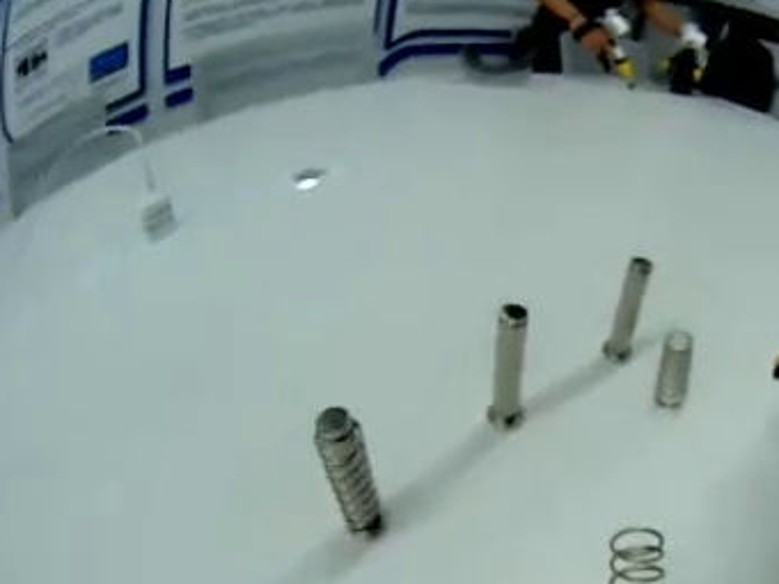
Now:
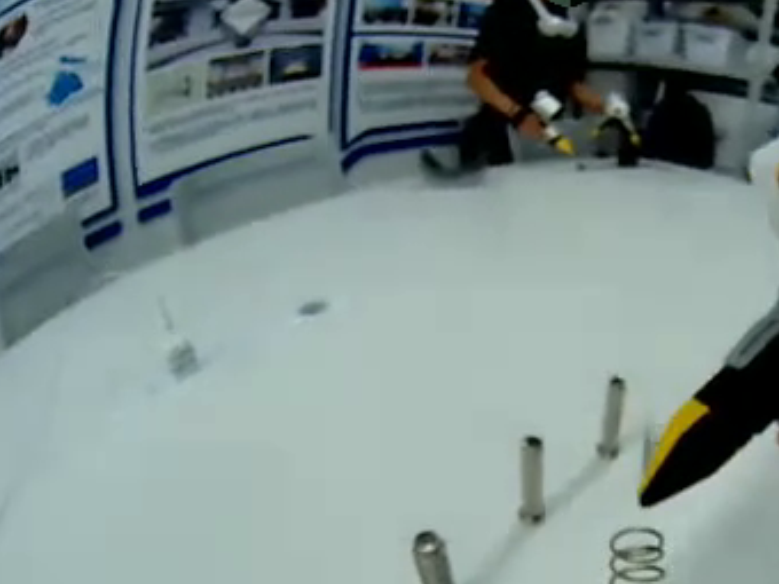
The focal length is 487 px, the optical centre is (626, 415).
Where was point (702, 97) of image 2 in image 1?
[766, 44]
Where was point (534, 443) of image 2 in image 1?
[517, 314]
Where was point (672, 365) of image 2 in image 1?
[708, 281]
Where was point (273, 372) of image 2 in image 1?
[251, 234]
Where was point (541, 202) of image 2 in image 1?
[584, 108]
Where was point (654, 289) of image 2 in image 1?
[694, 200]
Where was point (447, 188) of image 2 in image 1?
[487, 85]
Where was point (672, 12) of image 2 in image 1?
out of view
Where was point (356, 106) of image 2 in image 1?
[405, 6]
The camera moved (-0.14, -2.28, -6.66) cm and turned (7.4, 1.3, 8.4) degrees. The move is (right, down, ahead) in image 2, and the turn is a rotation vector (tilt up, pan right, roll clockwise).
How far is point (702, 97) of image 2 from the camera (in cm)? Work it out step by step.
Same point in image 1: (766, 44)
Lens distortion: too large to triangulate
Estimated depth ≈ 223.1 cm
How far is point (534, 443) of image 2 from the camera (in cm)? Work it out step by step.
Same point in image 1: (517, 314)
Lens distortion: small
With the camera's turn undone = (517, 314) rotated by (-7.4, -1.3, -8.4) degrees = (498, 395)
Shift in y = 395 - 443 = -48 px
Pixels from centre = 395 - 415 = -20 px
Depth = (focal length * move down - pixels from centre * move ahead) / shift = (487 * (-2.28) - (-20) * (-6.66)) / (-48) = (-1110.36 - 133.2) / (-48) = -1243.56 / (-48) = 25.9 cm
